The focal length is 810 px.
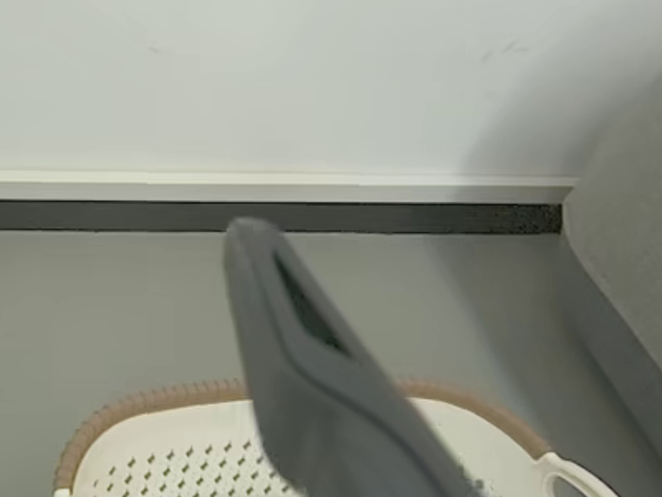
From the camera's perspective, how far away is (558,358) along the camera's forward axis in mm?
852

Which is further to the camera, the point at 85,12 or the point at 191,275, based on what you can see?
the point at 191,275

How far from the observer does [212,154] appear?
770 mm

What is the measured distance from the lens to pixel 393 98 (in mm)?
795

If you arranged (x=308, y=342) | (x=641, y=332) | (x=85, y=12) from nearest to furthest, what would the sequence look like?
(x=308, y=342), (x=85, y=12), (x=641, y=332)

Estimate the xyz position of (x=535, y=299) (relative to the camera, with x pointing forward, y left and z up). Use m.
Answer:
(0.903, -0.187, -0.047)

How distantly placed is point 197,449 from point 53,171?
1.071 feet

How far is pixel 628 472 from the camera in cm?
77.0

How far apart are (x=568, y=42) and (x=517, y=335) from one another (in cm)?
27.1

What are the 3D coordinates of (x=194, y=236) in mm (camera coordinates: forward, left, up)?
(822, 132, 11)

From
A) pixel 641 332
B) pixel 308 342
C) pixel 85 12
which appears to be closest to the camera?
pixel 308 342

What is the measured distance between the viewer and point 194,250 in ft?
2.651

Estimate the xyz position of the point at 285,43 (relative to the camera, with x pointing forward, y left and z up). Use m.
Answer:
(0.710, 0.036, 0.175)

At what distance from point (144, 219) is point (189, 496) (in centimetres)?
32.1

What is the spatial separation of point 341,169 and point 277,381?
0.754 metres

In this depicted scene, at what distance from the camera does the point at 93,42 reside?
0.642 m

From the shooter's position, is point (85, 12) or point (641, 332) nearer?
point (85, 12)

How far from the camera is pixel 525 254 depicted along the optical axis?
3.135 ft

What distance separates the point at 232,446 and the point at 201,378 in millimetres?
174

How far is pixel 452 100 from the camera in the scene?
819 millimetres

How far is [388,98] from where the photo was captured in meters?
0.793

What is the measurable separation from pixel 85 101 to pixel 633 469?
0.537 metres

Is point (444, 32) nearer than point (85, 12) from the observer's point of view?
No
